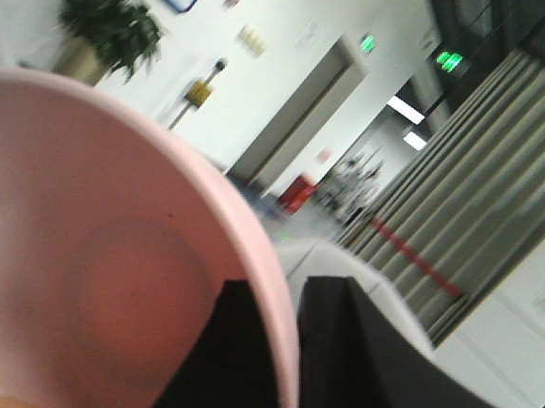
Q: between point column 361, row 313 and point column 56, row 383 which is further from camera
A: That's point column 56, row 383.
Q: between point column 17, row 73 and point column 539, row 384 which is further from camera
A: That's point column 539, row 384.
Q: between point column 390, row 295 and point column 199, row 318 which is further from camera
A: That's point column 390, row 295.
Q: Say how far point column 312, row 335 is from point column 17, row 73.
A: Around 3.0 in.
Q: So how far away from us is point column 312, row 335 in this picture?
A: Roughly 3.6 in.
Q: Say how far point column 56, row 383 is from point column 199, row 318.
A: approx 2.0 in
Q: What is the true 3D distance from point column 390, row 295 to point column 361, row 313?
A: I get 36.8 in.
